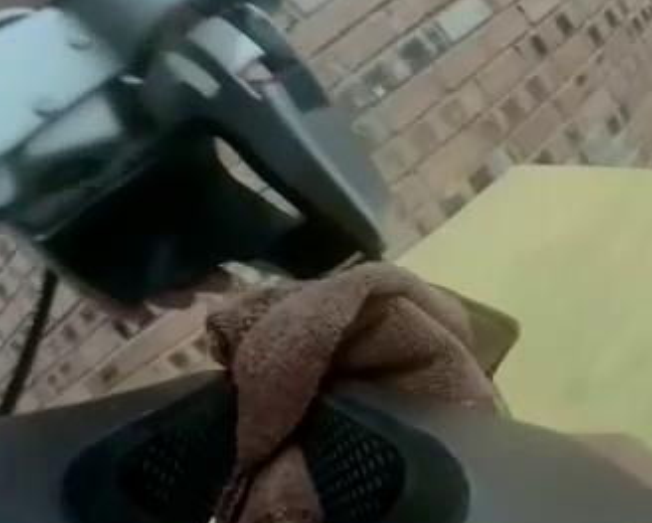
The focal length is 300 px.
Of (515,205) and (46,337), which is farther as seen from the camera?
(46,337)

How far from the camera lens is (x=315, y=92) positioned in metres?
0.103

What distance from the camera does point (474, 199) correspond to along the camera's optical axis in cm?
49.3

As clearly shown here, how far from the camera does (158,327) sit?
1.653 feet

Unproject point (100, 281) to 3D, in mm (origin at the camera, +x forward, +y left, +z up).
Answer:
(104, 93, -11)

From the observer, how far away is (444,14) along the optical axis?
0.403 metres

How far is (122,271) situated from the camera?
0.352ft

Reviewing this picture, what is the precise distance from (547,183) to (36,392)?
3.702 feet

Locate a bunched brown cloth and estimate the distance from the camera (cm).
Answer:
(346, 331), 7.2 cm

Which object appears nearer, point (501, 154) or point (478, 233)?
point (478, 233)

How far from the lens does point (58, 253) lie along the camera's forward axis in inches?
3.66

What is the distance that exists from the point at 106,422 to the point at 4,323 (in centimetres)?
82.5

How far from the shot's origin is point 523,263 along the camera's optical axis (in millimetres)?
309

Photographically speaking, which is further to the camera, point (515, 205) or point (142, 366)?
point (142, 366)

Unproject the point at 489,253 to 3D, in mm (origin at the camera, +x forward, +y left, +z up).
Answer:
(362, -204, 6)

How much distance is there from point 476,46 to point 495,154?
188 millimetres

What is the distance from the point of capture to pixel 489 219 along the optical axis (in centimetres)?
41.7

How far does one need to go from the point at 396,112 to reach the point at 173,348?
1.889ft
